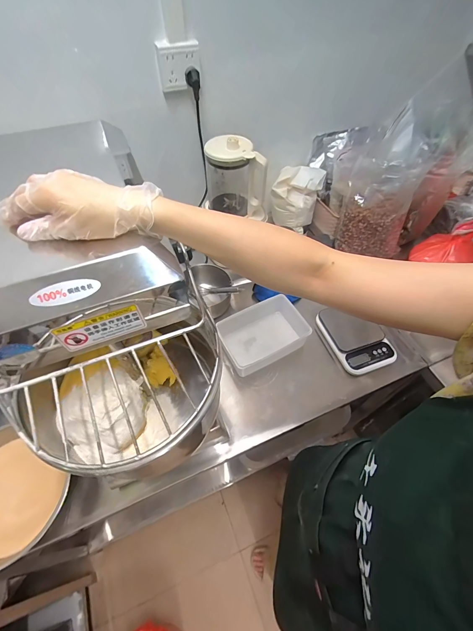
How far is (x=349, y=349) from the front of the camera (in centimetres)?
74.3

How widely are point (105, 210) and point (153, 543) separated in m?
1.375

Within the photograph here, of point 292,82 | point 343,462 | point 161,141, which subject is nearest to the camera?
point 343,462

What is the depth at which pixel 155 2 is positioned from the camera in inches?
22.70

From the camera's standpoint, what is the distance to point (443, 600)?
0.659ft

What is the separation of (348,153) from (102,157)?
0.731 meters

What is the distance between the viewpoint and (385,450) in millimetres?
311

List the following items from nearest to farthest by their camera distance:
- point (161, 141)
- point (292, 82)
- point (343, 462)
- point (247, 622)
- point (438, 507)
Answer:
point (438, 507), point (343, 462), point (292, 82), point (161, 141), point (247, 622)

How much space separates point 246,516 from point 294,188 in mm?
1307

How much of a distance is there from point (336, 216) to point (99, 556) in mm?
1555

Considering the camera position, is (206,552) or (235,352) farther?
(206,552)

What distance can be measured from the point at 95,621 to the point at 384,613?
1.309 meters

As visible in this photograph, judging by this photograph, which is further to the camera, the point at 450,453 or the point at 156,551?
the point at 156,551

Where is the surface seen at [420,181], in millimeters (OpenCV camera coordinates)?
(543, -396, 841)

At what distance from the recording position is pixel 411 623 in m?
0.222

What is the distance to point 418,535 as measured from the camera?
232mm

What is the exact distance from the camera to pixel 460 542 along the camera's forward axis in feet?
0.666

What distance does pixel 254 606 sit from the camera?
1079mm

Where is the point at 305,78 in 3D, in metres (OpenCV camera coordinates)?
(0.169, -0.576, 0.694)

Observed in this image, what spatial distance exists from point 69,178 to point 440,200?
0.999m

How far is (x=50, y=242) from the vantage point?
319 millimetres

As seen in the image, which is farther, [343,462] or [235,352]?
[235,352]

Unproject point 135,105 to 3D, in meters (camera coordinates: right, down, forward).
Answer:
(-0.269, -0.556, 0.759)
